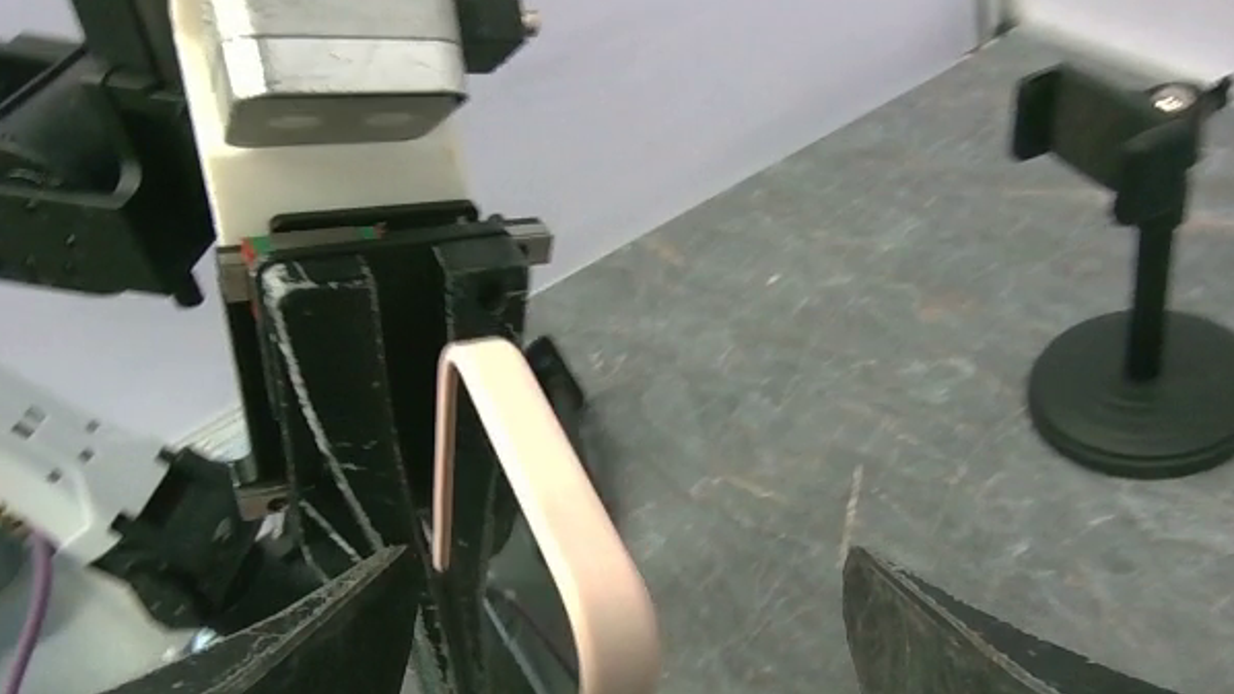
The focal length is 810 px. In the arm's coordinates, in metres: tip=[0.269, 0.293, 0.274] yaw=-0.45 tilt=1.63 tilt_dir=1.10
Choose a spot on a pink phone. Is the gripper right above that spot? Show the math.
Pink phone: pixel (573, 662)
Where the gripper would land: (630, 569)
Offset right in the image: about -0.002 m
Offset up in the image: about -0.029 m
Image right, in the arm's axes = (cos(yaw), sin(yaw)) = (cos(-0.45), sin(-0.45)) = (0.900, -0.435)
Image up, in the arm's axes = (-sin(yaw), cos(yaw)) = (0.435, 0.900)
Move = offset right * image right + offset up * image up = -0.002 * (0.900, -0.435) + (-0.029) * (0.435, 0.900) = (-0.014, -0.025) m
Goal = tip + move = (0.269, 0.293) + (-0.014, -0.025) = (0.255, 0.268) m
Distance to move = sqrt((-0.014)^2 + (-0.025)^2) = 0.029 m
Lined up (within 0.02 m)? 0.029 >= 0.02, so no
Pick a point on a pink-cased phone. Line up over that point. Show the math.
Pink-cased phone: pixel (600, 587)
Where the gripper would land: (630, 569)
Offset right in the image: about 0.006 m (measured parallel to the ground, though from here the point appears left of the landing spot)
Offset up in the image: about -0.023 m
Image right, in the arm's axes = (cos(yaw), sin(yaw)) = (cos(-0.45), sin(-0.45)) = (0.900, -0.435)
Image up, in the arm's axes = (-sin(yaw), cos(yaw)) = (0.435, 0.900)
Move = offset right * image right + offset up * image up = 0.006 * (0.900, -0.435) + (-0.023) * (0.435, 0.900) = (-0.005, -0.023) m
Goal = tip + move = (0.269, 0.293) + (-0.005, -0.023) = (0.264, 0.270) m
Distance to move = sqrt((-0.005)^2 + (-0.023)^2) = 0.024 m
Lined up to begin with (within 0.02 m)? 0.024 >= 0.02, so no
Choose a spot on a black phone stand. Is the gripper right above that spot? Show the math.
Black phone stand: pixel (1146, 392)
Where the gripper would land: (630, 569)
Offset right in the image: about 0.200 m
Offset up in the image: about 0.220 m
Image right, in the arm's axes = (cos(yaw), sin(yaw)) = (cos(-0.45), sin(-0.45)) = (0.900, -0.435)
Image up, in the arm's axes = (-sin(yaw), cos(yaw)) = (0.435, 0.900)
Move = offset right * image right + offset up * image up = 0.200 * (0.900, -0.435) + 0.220 * (0.435, 0.900) = (0.276, 0.111) m
Goal = tip + move = (0.269, 0.293) + (0.276, 0.111) = (0.545, 0.404) m
Distance to move = sqrt(0.276^2 + 0.111^2) = 0.297 m
Lined up (within 0.02 m)? 0.297 >= 0.02, so no
